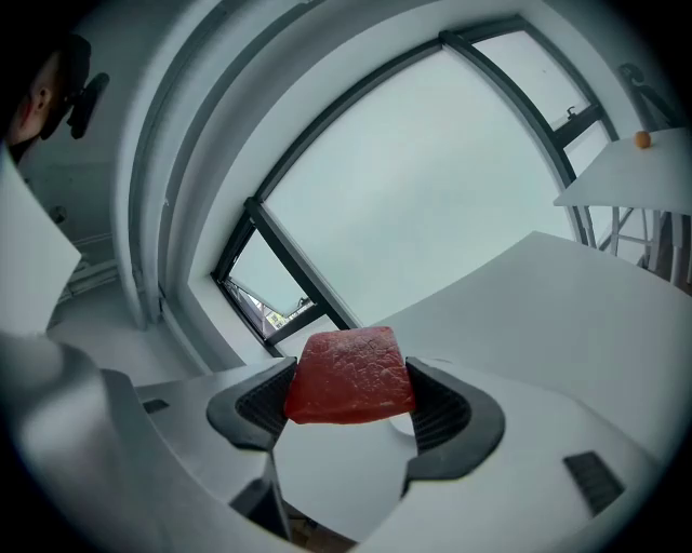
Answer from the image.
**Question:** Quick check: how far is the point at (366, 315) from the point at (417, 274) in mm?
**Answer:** 414

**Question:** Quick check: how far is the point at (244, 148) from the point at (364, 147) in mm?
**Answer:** 578

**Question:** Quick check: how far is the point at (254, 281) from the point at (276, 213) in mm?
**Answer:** 717

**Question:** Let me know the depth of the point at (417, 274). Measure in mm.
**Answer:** 843

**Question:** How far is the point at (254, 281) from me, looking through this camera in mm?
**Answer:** 1363

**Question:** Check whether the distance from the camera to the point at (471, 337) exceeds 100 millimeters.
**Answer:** Yes.

